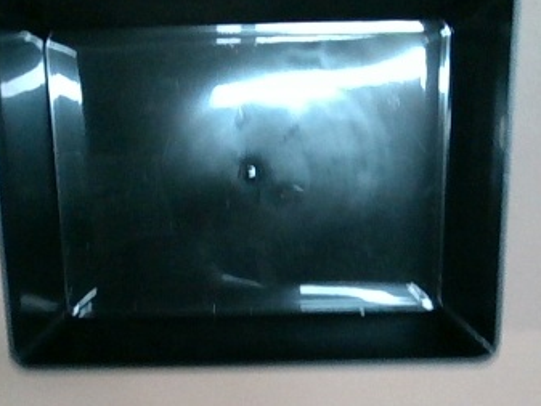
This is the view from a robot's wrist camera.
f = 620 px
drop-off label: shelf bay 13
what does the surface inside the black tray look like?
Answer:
it's smooth and glossy with bright reflections and a small round mark near the middle.
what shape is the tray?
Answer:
a rectangle with raised sides
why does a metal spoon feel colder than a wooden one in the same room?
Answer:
metal conducts heat away from your hand faster than wood does.
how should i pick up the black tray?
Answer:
grip it by its side walls
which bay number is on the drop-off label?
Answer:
the label says bay 13.
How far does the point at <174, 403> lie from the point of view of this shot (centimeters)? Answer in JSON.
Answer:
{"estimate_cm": 50.5}
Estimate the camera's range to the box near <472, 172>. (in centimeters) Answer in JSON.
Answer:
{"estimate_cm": 44.7}
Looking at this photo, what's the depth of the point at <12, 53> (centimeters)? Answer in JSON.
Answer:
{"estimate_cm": 42.5}
